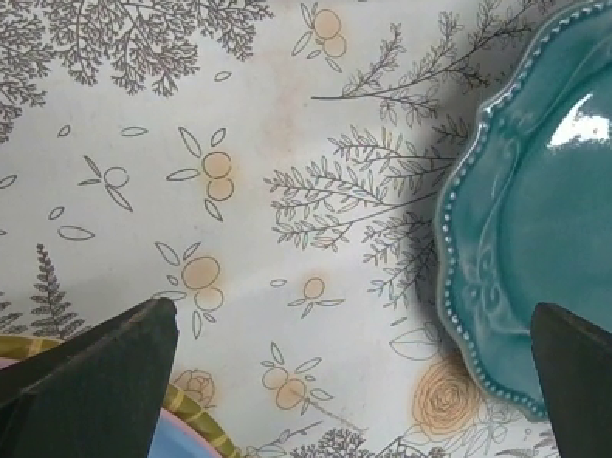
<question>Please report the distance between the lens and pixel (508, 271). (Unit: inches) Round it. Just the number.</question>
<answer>10</answer>
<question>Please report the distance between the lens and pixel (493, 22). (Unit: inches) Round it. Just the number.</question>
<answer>9</answer>
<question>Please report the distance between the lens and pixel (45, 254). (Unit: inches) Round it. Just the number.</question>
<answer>7</answer>
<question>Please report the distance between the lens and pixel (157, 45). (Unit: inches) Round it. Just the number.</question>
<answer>7</answer>
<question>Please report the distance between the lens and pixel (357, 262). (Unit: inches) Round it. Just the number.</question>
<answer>9</answer>
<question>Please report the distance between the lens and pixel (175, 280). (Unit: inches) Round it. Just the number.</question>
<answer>8</answer>
